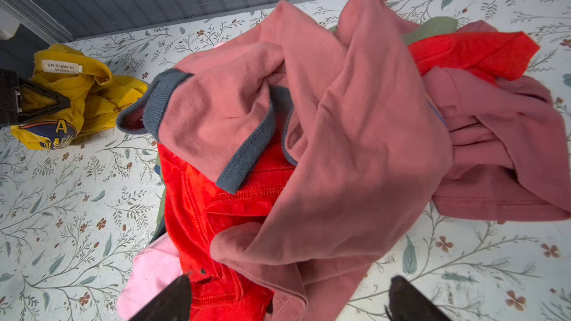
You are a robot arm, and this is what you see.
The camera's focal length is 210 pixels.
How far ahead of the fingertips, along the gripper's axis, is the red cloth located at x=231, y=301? 0.053 meters forward.
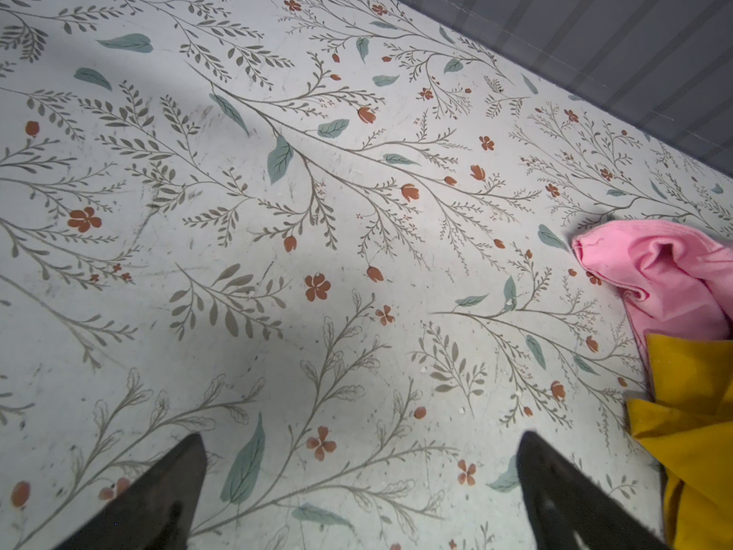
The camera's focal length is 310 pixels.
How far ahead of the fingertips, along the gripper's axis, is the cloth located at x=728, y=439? 0.062 meters forward.
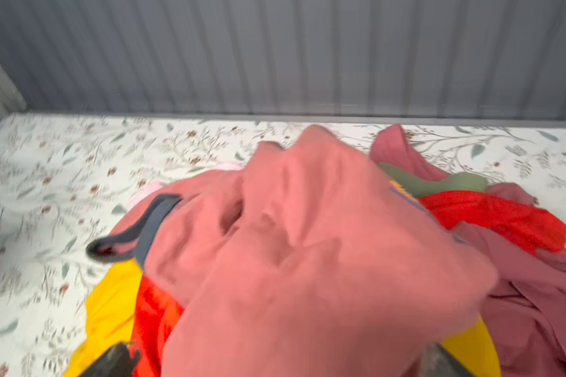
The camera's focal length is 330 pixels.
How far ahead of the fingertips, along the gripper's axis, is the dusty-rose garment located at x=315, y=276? 0.099 meters forward.
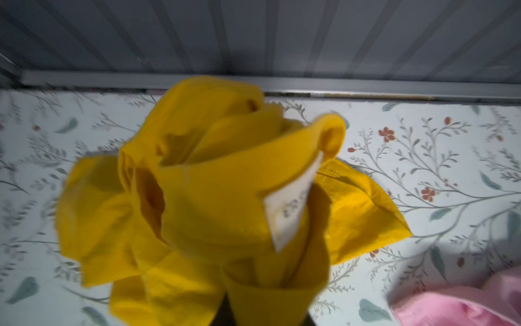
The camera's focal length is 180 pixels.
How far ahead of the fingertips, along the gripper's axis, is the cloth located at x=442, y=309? 0.034 meters forward.
